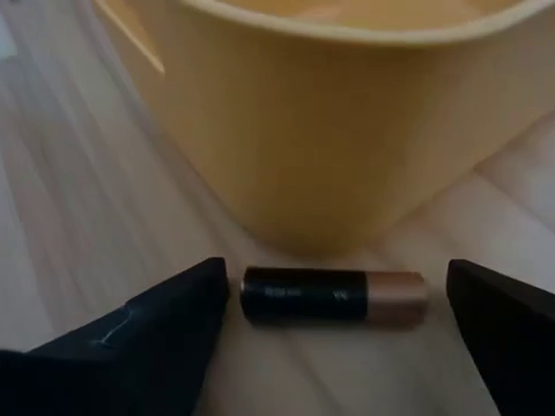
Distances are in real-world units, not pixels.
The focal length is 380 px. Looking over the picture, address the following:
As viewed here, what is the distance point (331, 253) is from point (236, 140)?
0.054m

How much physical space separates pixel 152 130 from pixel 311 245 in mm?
84

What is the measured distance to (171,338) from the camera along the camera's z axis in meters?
0.074

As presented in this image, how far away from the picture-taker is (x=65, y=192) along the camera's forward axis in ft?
0.438

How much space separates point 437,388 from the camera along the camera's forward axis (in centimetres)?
9.5

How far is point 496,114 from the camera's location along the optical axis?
8.8 centimetres

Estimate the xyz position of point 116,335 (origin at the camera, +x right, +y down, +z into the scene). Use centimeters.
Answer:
(-2.7, 2.1, 6.4)

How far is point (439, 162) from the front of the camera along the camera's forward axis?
90 millimetres

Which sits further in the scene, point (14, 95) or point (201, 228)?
point (14, 95)

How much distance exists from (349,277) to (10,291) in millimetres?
97

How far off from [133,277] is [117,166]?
47 mm

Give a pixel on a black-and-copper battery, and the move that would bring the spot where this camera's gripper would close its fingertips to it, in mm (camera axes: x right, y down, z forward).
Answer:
[334, 296], offset (-1, 4, -10)

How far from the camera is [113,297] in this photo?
11.1 centimetres

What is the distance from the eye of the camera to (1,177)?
0.452ft

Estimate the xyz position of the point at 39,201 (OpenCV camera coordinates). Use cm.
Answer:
(-8.0, -0.2, 13.1)

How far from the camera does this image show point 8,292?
112 millimetres

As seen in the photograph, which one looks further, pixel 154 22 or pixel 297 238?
pixel 297 238

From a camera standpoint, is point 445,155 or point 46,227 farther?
point 46,227
